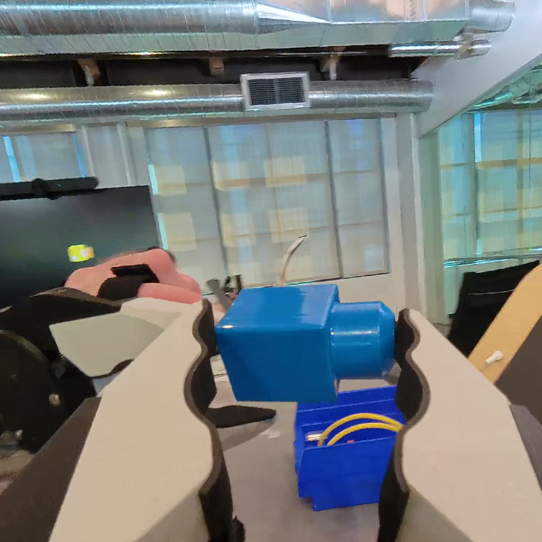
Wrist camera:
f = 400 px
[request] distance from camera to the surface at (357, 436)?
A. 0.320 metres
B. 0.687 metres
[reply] B
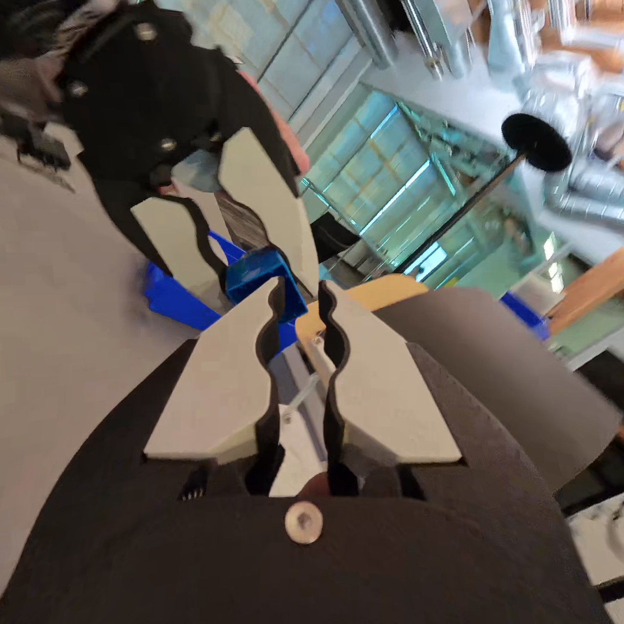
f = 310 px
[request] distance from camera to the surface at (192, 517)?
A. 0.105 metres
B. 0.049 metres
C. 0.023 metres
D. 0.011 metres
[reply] B
